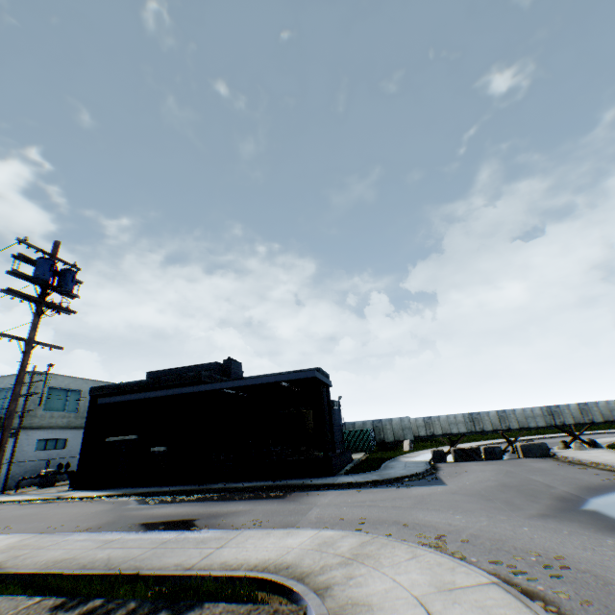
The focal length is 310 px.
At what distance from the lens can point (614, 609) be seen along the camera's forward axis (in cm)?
425

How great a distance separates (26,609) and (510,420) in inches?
2250

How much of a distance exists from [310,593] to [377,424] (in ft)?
126

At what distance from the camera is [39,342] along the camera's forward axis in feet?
35.0

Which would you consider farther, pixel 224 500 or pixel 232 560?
pixel 224 500

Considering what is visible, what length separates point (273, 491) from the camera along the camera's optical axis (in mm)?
15711

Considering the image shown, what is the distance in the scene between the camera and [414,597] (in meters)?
4.59

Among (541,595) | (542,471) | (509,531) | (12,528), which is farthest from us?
(542,471)

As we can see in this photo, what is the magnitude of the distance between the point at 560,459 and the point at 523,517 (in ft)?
44.0

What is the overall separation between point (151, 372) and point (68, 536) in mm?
18799

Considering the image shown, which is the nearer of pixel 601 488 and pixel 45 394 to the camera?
pixel 601 488

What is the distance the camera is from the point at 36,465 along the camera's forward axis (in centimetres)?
2825

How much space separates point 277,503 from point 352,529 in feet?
17.7

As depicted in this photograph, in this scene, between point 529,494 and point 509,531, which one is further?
point 529,494

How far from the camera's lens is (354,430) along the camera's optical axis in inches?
1384

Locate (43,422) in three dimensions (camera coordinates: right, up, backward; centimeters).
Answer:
(-2509, -1092, -2925)

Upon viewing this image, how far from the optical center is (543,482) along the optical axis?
12.4 metres

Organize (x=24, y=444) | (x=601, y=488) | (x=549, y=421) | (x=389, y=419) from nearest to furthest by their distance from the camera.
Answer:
(x=601, y=488) → (x=24, y=444) → (x=389, y=419) → (x=549, y=421)

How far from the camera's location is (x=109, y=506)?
50.7 ft

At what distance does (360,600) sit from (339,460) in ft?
55.2

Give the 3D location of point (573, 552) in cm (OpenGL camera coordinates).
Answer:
(526, -484, -609)

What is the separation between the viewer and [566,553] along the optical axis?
19.9 ft

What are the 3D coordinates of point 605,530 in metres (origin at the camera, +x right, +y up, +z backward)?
(6.79, -5.08, -7.00)
